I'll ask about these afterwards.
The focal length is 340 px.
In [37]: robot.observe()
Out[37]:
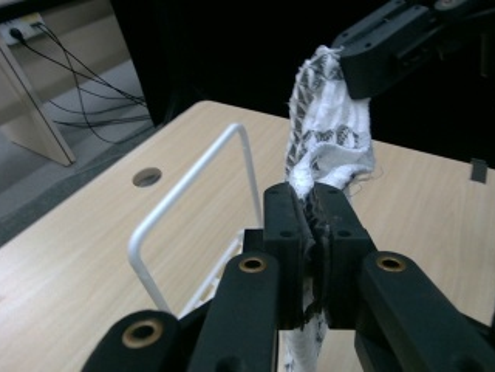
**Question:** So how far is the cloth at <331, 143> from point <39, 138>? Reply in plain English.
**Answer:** Going straight from the cloth at <331, 143> to point <39, 138> covers 1880 mm.

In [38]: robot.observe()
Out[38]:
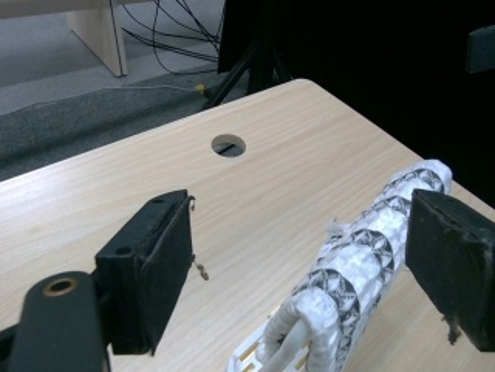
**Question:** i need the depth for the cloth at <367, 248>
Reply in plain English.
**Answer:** Relative to the camera, the cloth at <367, 248> sits at a depth of 152 mm.

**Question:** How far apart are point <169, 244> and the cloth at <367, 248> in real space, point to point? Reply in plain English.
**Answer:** The distance of point <169, 244> from the cloth at <367, 248> is about 103 mm.

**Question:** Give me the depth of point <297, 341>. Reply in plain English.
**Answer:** From the viewpoint of this photo, point <297, 341> is 138 mm away.

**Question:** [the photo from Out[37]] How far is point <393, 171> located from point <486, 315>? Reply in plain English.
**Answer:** The actual distance between point <393, 171> and point <486, 315> is close to 238 mm.

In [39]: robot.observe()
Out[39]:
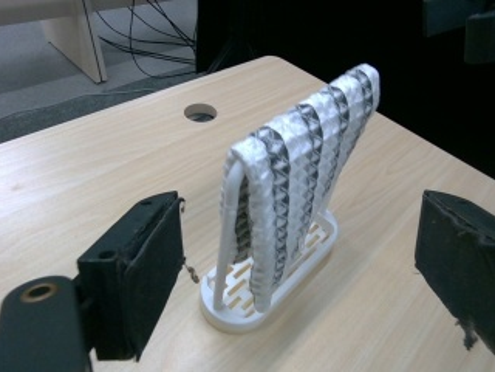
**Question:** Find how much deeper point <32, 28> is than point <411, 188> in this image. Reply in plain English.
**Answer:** In this image, point <32, 28> is behind point <411, 188> by roughly 1489 mm.

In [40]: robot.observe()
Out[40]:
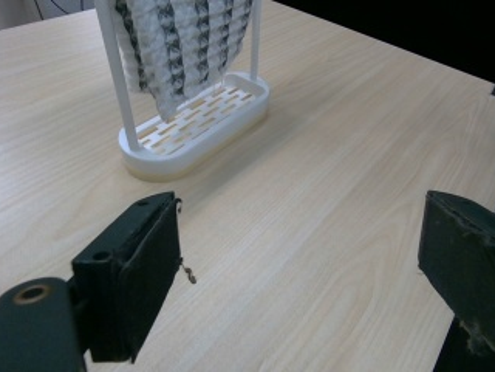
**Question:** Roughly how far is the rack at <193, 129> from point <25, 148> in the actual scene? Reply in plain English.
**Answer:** The 3D distance between the rack at <193, 129> and point <25, 148> comes to 144 mm.

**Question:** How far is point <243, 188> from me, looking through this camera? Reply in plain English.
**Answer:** The z-distance from the camera to point <243, 188> is 284 mm.

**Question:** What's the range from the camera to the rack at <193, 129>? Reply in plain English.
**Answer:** The rack at <193, 129> sits 317 mm from the camera.

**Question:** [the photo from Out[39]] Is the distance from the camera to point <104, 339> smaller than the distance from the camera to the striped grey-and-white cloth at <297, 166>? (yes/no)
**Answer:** yes

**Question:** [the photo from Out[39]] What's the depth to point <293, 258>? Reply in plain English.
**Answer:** Point <293, 258> is at a depth of 238 mm.

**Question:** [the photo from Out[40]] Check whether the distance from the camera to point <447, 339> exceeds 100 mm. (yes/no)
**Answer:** yes

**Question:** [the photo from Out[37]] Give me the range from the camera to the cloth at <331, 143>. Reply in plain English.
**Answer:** The scene depth at the cloth at <331, 143> is 146 mm.

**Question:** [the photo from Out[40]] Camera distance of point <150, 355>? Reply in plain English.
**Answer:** The z-distance from the camera to point <150, 355> is 191 mm.

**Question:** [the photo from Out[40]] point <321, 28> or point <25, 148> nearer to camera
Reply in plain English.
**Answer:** Looking at point <321, 28> and point <25, 148>, what sits nearer the lens is point <25, 148>.

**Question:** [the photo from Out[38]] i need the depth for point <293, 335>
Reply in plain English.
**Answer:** Point <293, 335> is at a depth of 138 mm.

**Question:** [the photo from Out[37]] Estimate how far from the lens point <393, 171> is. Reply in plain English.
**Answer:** The image puts point <393, 171> at a depth of 506 mm.

